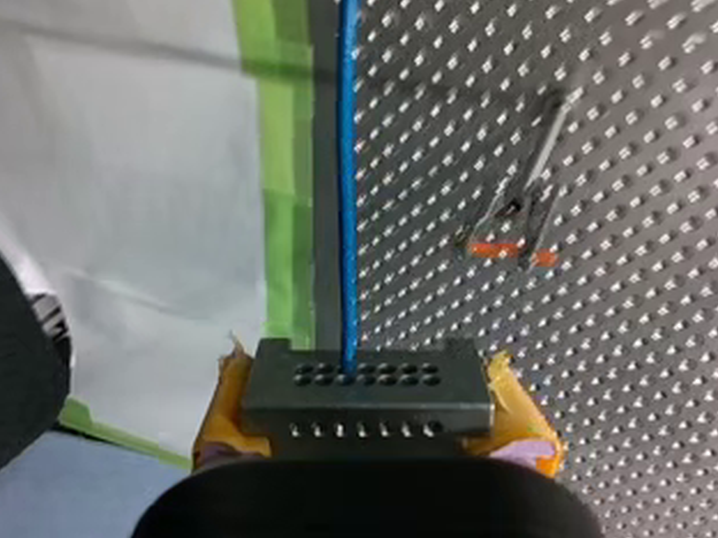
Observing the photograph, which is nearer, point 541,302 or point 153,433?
point 541,302

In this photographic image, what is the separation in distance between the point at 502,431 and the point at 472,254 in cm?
34.4

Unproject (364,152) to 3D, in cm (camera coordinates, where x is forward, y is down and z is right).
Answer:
(45.2, -7.5, 0.4)

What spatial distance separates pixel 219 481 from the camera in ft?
0.284

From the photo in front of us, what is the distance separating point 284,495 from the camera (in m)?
0.084

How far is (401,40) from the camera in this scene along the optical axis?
1.320 feet

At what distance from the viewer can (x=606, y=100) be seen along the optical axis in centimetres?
37.8

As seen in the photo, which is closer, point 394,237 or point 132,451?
point 394,237

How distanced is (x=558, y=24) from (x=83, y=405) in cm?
64.3

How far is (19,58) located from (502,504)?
0.557 m

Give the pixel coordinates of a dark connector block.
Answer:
[367, 389]

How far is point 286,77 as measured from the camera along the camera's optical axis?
444mm

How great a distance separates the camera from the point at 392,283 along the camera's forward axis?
19.69 inches

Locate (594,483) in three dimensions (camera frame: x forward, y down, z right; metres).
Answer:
(0.531, 0.165, 0.181)

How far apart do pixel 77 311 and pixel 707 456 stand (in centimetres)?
58.6

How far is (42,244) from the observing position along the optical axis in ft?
2.171

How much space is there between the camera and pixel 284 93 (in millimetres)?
451

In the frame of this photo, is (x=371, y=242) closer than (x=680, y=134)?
No

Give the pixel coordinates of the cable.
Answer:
(348, 164)
